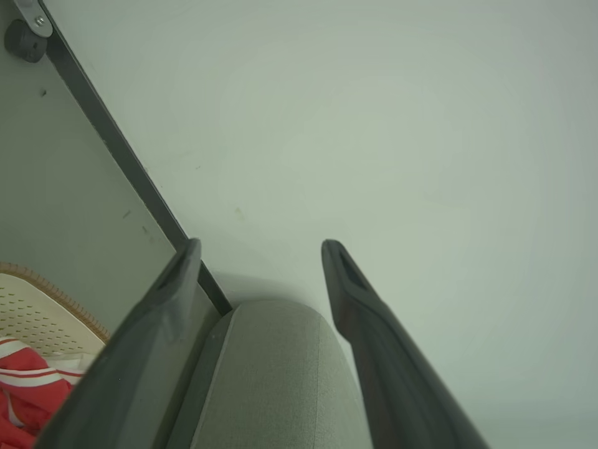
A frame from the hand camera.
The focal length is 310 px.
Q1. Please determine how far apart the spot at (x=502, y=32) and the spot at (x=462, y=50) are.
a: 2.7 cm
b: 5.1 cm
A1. b

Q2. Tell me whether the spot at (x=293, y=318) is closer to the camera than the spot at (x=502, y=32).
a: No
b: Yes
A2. a

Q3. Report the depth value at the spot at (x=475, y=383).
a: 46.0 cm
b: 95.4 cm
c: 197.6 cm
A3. b

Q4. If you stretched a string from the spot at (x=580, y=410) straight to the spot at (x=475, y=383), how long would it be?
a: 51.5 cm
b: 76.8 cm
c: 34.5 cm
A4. c

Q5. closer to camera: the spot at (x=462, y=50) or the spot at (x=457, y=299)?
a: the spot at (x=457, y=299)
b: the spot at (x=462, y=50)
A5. b

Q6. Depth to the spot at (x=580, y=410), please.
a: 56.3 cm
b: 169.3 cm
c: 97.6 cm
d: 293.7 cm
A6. c

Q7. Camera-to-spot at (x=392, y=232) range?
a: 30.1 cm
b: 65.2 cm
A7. b

